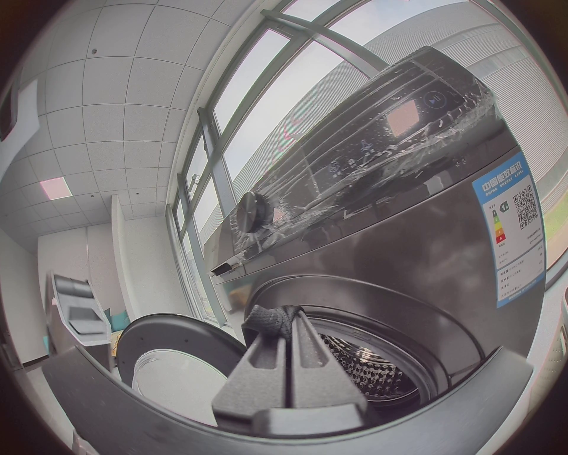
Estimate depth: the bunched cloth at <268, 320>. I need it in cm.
Roughly 7 cm
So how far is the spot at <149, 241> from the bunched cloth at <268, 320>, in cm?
Roughly 400 cm
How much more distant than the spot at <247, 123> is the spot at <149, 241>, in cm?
Roughly 150 cm
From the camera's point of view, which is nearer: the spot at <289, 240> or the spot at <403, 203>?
The spot at <403, 203>
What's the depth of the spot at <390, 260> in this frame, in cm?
Roughly 12 cm
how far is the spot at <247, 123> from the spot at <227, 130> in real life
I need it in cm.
Roughly 29 cm
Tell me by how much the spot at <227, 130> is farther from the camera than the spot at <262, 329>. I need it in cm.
Roughly 129 cm
